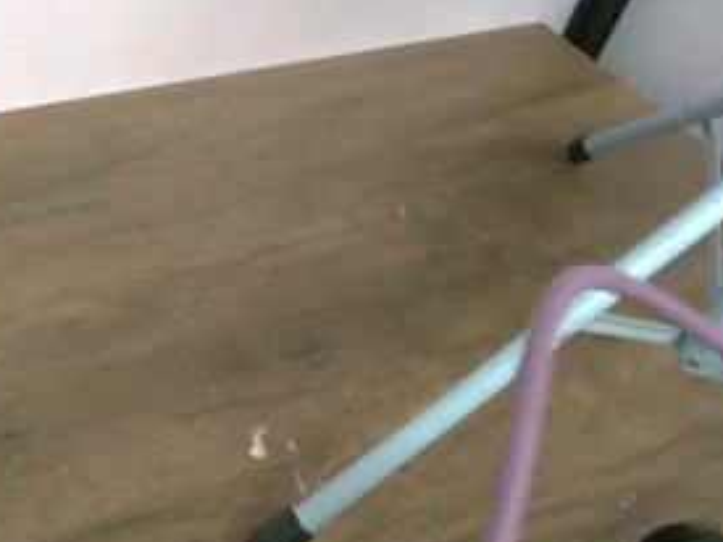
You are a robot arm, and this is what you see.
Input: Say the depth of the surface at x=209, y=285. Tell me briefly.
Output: Around 22.1 inches.
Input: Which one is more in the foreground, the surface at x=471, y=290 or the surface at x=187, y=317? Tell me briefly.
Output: The surface at x=187, y=317, it seems.
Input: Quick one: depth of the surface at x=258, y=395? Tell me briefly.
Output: Looks like 20.2 inches.
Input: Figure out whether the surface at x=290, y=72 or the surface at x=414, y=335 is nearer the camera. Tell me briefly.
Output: the surface at x=414, y=335
